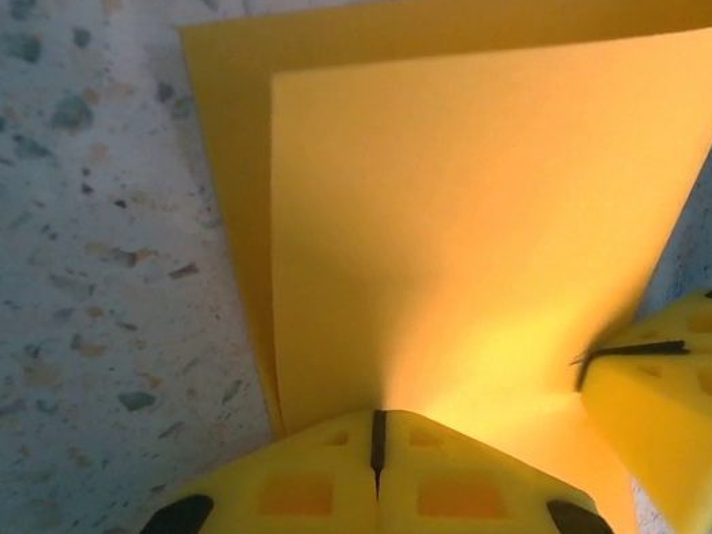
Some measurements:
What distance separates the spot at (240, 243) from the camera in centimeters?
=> around 6.7 cm
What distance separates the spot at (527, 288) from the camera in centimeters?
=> around 10.1 cm
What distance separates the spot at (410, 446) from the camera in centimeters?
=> around 7.7 cm
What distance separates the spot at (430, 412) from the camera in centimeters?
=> around 10.3 cm
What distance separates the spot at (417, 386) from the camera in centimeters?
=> around 9.7 cm
